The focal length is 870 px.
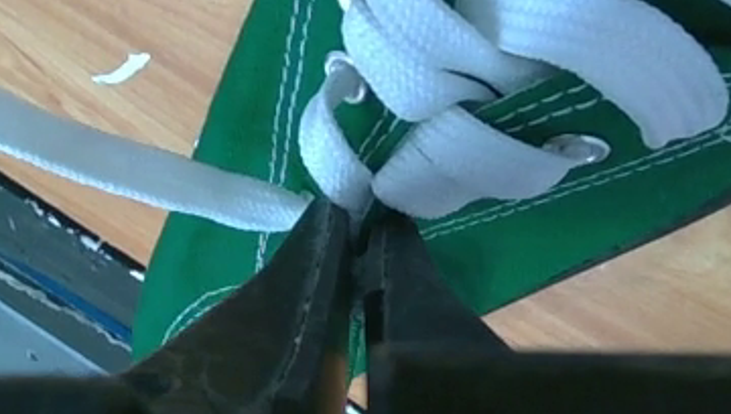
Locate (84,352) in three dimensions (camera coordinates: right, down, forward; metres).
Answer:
(-0.139, 0.071, 0.447)

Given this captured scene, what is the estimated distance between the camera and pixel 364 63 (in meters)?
0.115

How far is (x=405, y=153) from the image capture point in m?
0.122

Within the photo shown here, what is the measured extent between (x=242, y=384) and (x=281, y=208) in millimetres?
71

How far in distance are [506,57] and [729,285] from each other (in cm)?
10.9

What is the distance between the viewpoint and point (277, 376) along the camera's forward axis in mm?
79

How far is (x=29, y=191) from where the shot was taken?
0.352 m

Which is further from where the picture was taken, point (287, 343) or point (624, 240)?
point (624, 240)

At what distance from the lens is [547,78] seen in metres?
0.107

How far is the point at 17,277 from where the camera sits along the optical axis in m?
0.415

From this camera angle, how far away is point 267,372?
81 millimetres

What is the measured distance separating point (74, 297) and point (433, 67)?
0.330 m

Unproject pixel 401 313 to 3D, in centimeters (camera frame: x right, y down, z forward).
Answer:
(0.4, 1.1, 9.6)

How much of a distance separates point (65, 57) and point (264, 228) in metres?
0.141

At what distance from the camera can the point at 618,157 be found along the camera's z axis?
116 millimetres

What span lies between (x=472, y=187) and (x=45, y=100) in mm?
206

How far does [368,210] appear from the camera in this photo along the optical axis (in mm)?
133

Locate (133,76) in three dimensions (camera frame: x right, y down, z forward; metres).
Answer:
(-0.067, -0.038, 0.250)

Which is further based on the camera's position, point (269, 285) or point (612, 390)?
point (269, 285)

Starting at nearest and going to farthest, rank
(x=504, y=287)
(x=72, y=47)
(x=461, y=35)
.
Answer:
(x=461, y=35) → (x=504, y=287) → (x=72, y=47)

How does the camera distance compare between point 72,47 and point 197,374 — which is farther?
point 72,47

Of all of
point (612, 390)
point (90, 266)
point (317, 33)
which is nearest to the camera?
point (612, 390)
